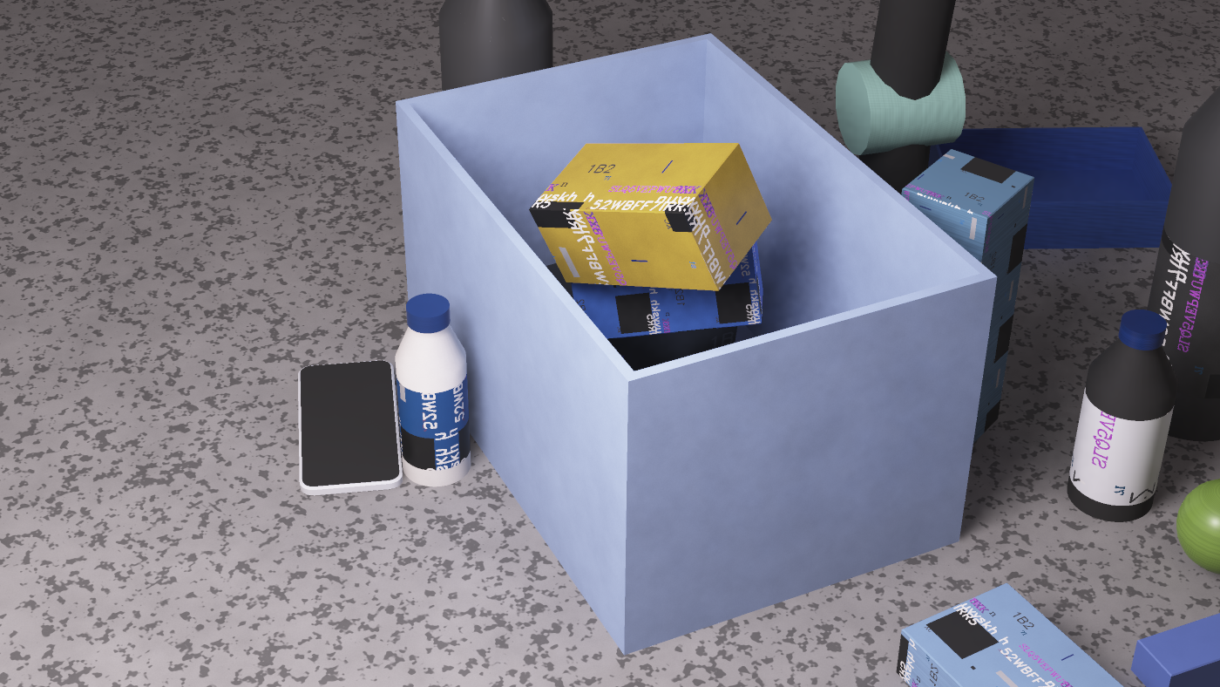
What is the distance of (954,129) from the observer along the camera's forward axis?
60.83 inches

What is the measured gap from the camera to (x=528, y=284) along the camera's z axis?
4.121ft

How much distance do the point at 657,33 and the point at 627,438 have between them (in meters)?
0.920

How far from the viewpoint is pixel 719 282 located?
4.204 ft

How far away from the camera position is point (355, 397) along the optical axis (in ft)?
4.854

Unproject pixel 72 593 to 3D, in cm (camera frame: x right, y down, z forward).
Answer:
(-36.0, 16.7, 131.2)

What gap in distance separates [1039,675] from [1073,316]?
463mm

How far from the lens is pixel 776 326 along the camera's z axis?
4.988 feet

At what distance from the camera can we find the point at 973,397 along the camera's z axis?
50.63 inches

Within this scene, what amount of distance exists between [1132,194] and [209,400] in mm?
829

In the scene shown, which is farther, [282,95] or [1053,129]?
[282,95]

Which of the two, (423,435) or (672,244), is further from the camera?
(423,435)

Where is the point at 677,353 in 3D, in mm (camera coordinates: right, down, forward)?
(52, 8, 1506)

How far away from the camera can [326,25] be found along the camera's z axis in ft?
6.608

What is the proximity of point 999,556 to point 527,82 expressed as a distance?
19.12 inches

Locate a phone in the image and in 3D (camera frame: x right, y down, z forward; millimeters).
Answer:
(348,428), at (-194, 63, 1448)

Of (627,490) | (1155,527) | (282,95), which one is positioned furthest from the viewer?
(282,95)

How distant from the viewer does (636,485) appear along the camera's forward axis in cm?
118.9
